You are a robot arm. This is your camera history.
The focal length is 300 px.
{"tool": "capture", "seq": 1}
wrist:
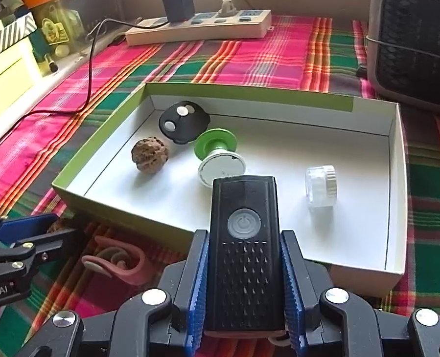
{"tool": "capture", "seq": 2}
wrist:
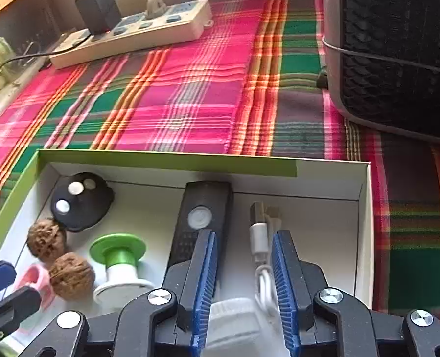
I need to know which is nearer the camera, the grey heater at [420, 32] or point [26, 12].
the grey heater at [420, 32]
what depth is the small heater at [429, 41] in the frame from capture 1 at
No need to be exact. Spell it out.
one hundred ninety-three millimetres
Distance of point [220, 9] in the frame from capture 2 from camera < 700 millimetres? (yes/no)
yes
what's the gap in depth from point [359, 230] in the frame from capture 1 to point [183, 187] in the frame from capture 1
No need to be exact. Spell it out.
fifty-four millimetres
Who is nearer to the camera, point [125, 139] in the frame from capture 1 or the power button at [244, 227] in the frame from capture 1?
the power button at [244, 227] in the frame from capture 1
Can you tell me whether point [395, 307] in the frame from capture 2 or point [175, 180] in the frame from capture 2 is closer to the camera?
point [395, 307] in the frame from capture 2
